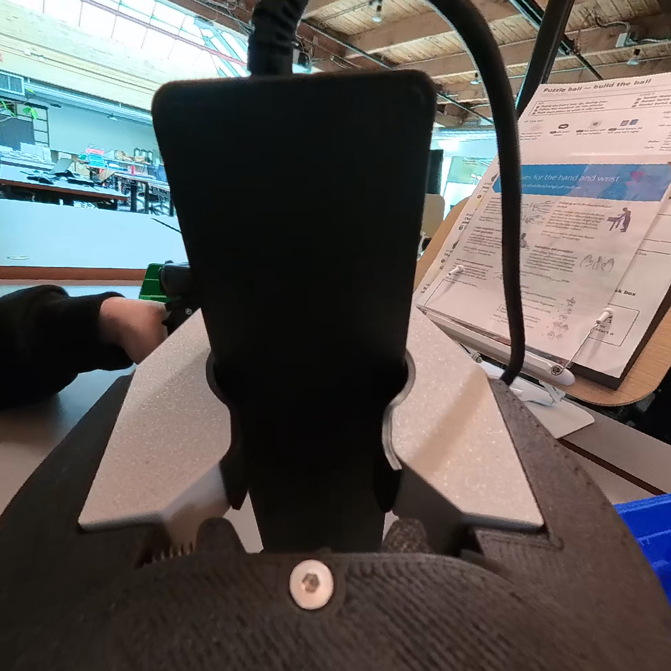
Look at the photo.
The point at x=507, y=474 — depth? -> 7.1 cm
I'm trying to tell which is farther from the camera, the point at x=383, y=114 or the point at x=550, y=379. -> The point at x=550, y=379
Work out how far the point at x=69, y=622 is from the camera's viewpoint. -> 4.5 cm
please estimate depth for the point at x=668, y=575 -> 27.6 cm
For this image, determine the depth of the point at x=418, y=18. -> 487.7 cm
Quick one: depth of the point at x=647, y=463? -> 49.7 cm
